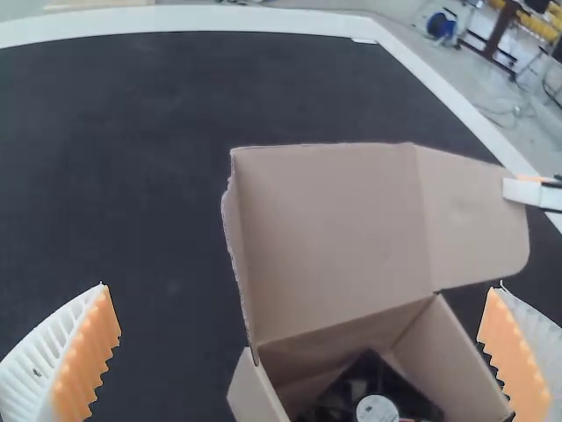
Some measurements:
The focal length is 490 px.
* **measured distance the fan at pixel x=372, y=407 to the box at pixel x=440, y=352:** 7.3 centimeters
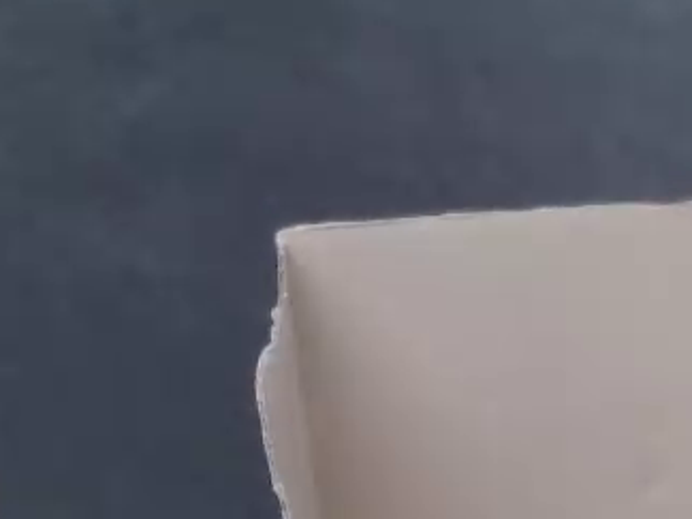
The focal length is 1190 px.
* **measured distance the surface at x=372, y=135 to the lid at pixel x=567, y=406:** 36.8 centimeters
